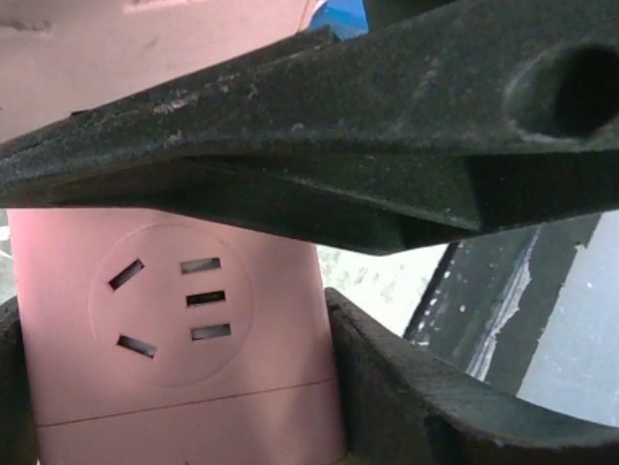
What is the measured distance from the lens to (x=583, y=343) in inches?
20.64

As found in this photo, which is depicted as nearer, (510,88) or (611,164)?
(510,88)

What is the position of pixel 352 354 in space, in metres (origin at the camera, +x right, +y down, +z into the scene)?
(0.007, 0.023, 0.111)

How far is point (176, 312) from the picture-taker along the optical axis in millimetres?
107

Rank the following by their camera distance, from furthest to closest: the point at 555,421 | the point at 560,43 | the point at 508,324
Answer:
the point at 508,324
the point at 555,421
the point at 560,43

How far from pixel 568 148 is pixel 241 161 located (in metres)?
0.04

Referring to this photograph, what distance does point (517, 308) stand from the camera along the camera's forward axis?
0.47 meters

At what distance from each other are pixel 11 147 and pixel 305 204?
0.05 meters

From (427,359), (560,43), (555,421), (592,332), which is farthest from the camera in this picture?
(592,332)

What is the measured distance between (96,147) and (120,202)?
21 mm

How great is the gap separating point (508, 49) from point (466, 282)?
405 mm

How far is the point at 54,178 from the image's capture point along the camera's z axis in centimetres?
7.4

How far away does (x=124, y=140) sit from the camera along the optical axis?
0.07 metres

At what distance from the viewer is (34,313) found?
102mm

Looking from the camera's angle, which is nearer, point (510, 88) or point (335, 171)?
point (510, 88)

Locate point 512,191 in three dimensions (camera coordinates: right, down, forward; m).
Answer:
(0.029, -0.006, 0.090)

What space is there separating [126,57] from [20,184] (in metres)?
0.03

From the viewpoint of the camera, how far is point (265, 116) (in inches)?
2.54

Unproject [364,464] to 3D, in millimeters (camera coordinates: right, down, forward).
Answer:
(9, 40, 104)

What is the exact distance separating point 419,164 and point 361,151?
0.087ft

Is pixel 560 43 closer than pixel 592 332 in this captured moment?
Yes

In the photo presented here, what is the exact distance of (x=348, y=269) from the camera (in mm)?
386

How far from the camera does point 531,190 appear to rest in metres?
0.09
